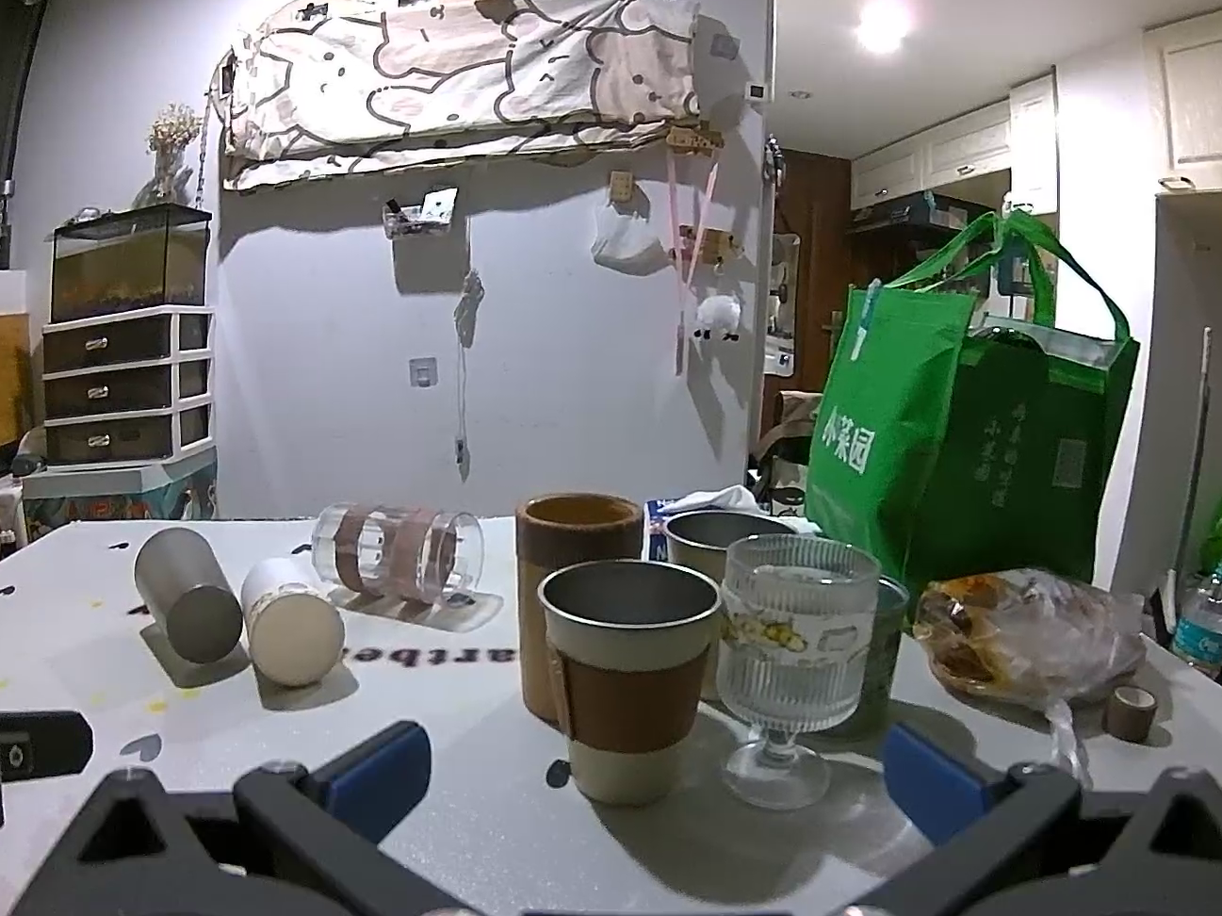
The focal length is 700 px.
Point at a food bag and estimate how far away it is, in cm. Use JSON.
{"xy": [1025, 634], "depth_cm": 41.5}
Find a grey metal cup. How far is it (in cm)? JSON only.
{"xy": [187, 595], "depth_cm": 39.6}
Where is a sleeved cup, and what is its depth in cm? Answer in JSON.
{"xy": [626, 678], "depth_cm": 29.7}
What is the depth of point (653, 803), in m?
0.33
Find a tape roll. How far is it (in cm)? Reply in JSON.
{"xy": [1131, 712], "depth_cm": 37.1}
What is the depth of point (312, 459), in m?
1.31
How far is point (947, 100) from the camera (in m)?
2.09
